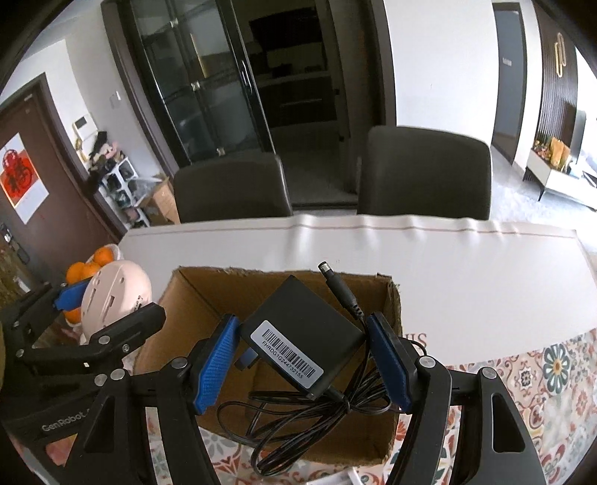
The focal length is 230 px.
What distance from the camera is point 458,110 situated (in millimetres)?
796

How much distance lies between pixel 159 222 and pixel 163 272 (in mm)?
1423

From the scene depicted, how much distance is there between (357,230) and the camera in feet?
1.416

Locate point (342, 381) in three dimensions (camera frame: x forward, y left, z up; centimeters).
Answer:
(25.6, -5.1, -15.7)

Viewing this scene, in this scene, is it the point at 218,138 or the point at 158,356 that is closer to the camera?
the point at 158,356

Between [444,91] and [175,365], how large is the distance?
131.7 cm

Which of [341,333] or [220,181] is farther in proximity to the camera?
[220,181]

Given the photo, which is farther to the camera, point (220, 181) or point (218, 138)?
point (218, 138)

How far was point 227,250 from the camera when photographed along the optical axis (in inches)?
18.40

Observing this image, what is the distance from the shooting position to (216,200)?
56.1 centimetres

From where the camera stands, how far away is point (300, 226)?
46.3cm

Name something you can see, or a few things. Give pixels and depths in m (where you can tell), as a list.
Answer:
- patterned cloth (552, 373)
- black power adapter (302, 336): 0.098 m
- white table (466, 269): 0.326 m
- open cardboard box (194, 299): 0.270 m

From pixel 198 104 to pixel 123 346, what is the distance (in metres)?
1.542

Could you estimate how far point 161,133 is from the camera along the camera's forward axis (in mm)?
1238

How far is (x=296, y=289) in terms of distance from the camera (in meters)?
0.111

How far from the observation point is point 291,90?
240.3 centimetres

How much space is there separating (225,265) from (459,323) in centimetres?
43.0

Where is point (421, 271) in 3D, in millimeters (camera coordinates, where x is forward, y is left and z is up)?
(346, -199, -24)
